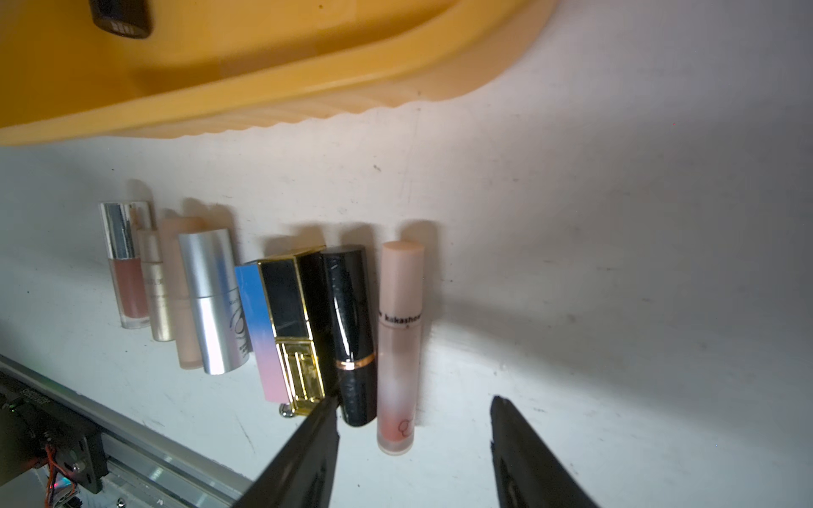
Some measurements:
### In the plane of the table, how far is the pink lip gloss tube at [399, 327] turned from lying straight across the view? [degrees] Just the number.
88

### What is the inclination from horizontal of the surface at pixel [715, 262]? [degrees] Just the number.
0

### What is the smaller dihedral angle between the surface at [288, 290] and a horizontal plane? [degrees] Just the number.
0

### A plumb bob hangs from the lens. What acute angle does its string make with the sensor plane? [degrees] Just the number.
67

